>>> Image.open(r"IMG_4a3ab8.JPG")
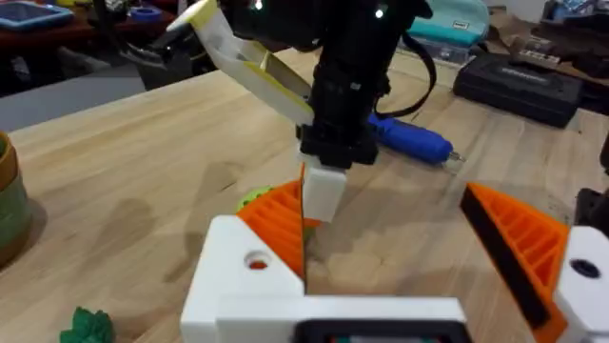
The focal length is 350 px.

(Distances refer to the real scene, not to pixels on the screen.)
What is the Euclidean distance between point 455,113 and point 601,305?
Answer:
About 0.675 m.
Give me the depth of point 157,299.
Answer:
About 0.310 m.
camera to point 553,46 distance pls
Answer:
About 1.086 m.
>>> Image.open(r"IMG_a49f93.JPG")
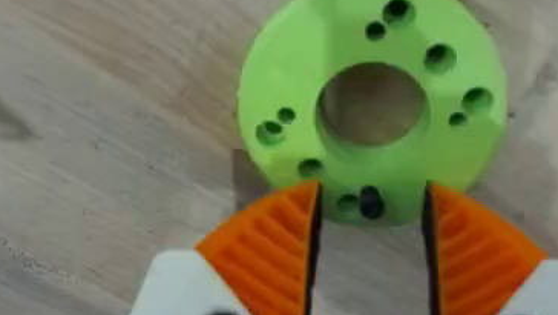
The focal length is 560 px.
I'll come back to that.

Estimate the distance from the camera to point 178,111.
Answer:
About 0.214 m.
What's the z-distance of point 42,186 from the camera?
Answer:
About 0.234 m.
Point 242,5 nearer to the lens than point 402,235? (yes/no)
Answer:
Yes.
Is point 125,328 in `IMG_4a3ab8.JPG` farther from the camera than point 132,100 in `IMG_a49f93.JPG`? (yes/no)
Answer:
Yes.
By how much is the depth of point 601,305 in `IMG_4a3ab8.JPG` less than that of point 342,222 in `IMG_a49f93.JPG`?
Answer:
0.115 m.
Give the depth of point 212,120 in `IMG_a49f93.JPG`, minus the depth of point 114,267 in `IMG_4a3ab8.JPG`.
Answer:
-0.119 m.
